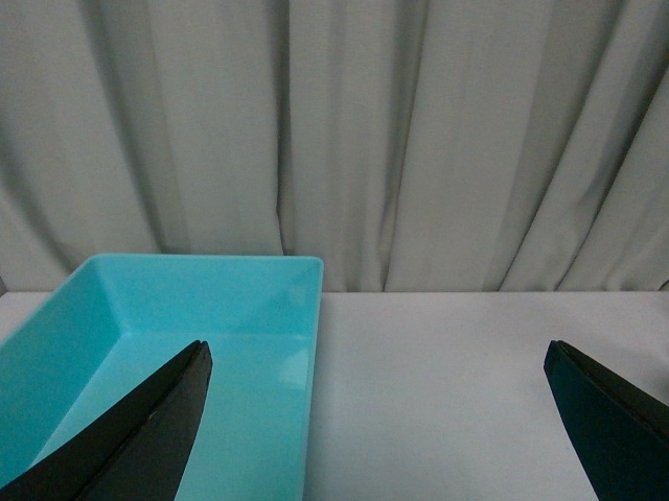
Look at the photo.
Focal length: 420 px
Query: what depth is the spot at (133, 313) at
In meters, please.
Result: Roughly 0.461 m
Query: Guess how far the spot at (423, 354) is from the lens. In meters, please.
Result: Roughly 0.450 m
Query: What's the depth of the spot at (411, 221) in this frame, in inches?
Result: Roughly 18.6 in
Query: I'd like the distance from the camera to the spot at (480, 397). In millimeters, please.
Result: Roughly 405 mm
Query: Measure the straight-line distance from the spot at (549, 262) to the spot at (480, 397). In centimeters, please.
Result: Roughly 20.9 cm
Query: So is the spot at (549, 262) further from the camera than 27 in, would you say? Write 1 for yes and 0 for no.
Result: 0
